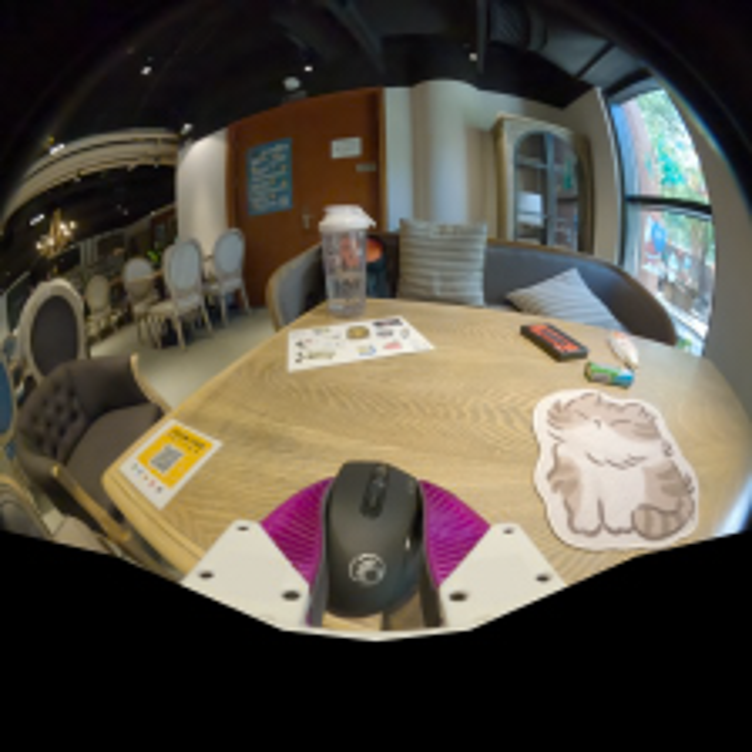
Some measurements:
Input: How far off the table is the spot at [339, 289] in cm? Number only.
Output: 6.6
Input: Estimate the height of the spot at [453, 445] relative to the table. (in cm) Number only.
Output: 0.0
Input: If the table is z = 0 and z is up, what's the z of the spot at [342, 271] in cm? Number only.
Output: 10.1
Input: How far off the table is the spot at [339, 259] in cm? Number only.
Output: 12.4
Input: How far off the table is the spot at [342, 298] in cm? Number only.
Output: 4.8
